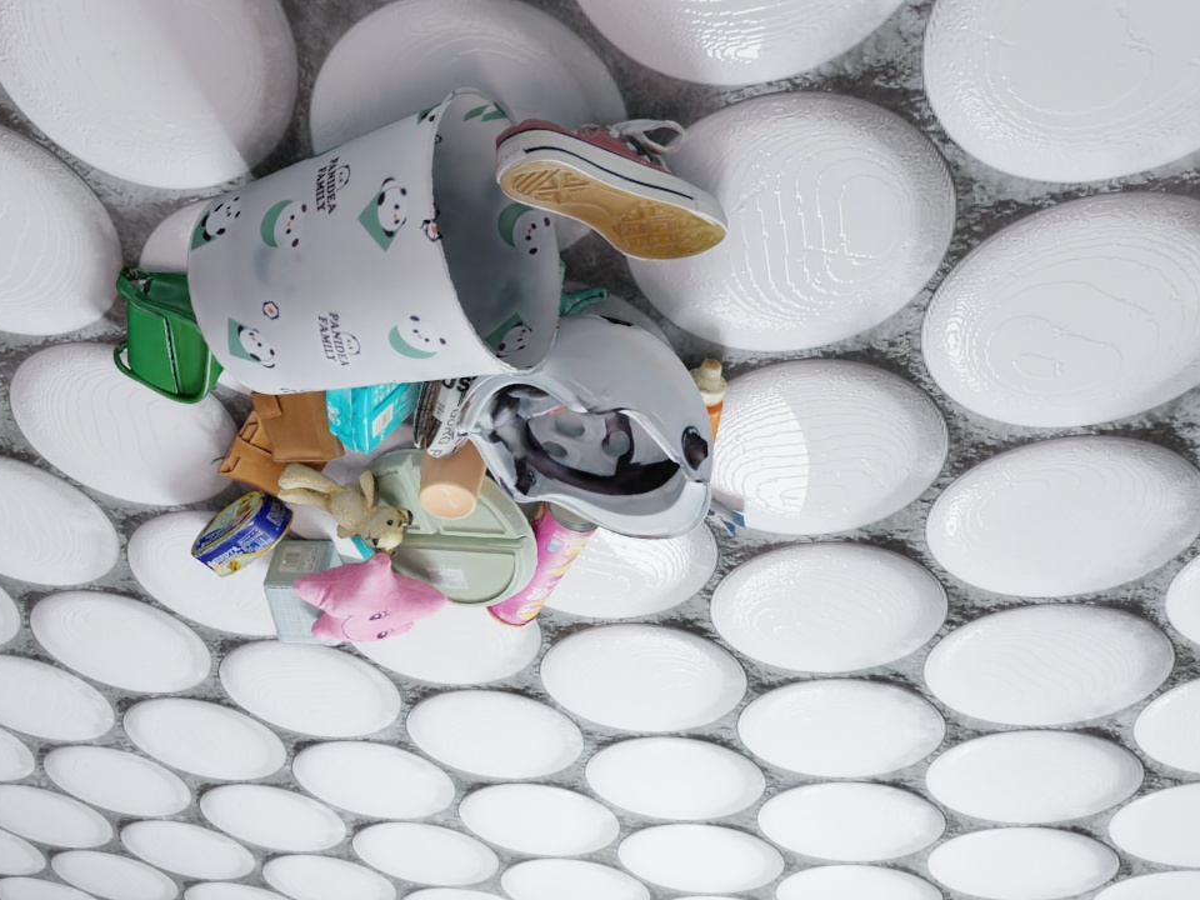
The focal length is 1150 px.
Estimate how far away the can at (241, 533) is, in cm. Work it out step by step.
Opposite edges: (208, 568), (278, 498)
Real span across the view ≈ 12.0 cm
Span in pixels = √((278 - 208)² + (568 - 498)²) = 99 px
Depth = focal length · real span / span in pixels = 1150 · 12.0 / 99 = 139.4 cm
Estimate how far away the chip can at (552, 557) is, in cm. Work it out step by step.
Opposite edges: (570, 512), (508, 625)
Real span across the view ≈ 15.1 cm
Span in pixels = √((570 - 508)² + (625 - 512)²) = 129 px
Depth = focal length · real span / span in pixels = 1150 · 15.1 / 129 = 134.6 cm
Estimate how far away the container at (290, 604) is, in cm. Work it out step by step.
Opposite edges: (312, 540), (288, 642)
Real span across the view ≈ 13.3 cm
Span in pixels = √((312 - 288)² + (642 - 540)²) = 105 px
Depth = focal length · real span / span in pixels = 1150 · 13.3 / 105 = 145.7 cm
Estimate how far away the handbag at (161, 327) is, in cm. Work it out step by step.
Opposite edges: (167, 271), (168, 398)
Real span across the view ≈ 12.8 cm
Span in pixels = √((168 - 167)² + (398 - 271)²) = 127 px
Depth = focal length · real span / span in pixels = 1150 · 12.8 / 127 = 115.9 cm
